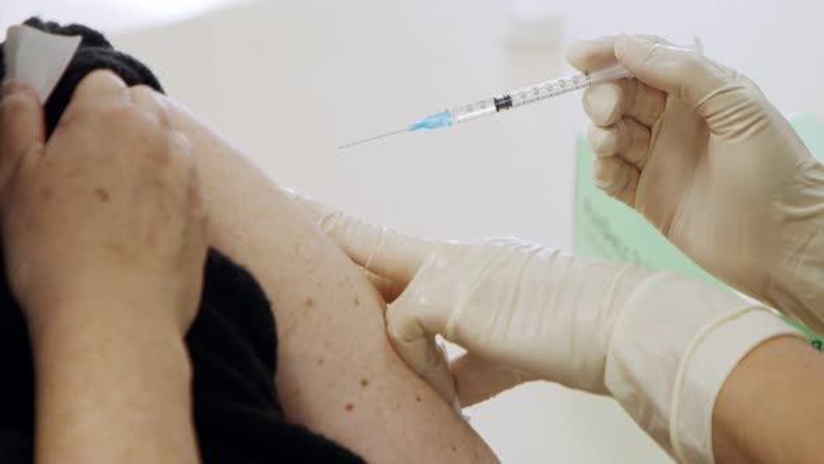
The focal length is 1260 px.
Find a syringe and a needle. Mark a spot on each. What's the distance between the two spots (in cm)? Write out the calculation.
Syringe: at (509, 102), depth ≈ 39.9 cm
Needle: at (373, 139), depth ≈ 38.6 cm
Gap across the image ≈ 4.4 cm
Depth gap = 39.9 - 38.6 = 1.3 cm
Distance = sqrt(gap across the image^2 + depth gap^2) = sqrt(4.4^2 + 1.3^2) = 4.6 cm
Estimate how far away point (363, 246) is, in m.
0.362
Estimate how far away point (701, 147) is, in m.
0.395
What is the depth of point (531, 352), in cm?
33.3
